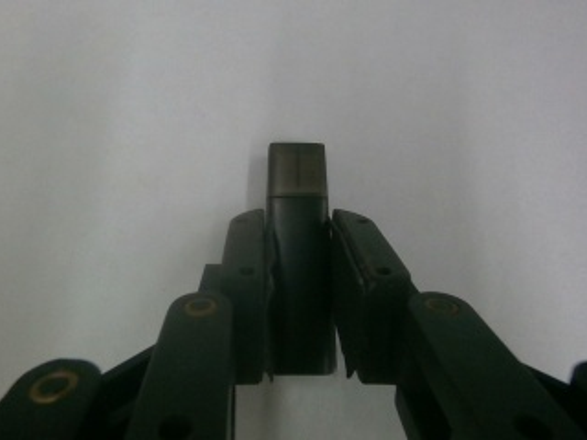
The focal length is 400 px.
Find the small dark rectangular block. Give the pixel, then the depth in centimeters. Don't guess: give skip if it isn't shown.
column 296, row 169, 9.5 centimeters
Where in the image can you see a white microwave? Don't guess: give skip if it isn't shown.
skip
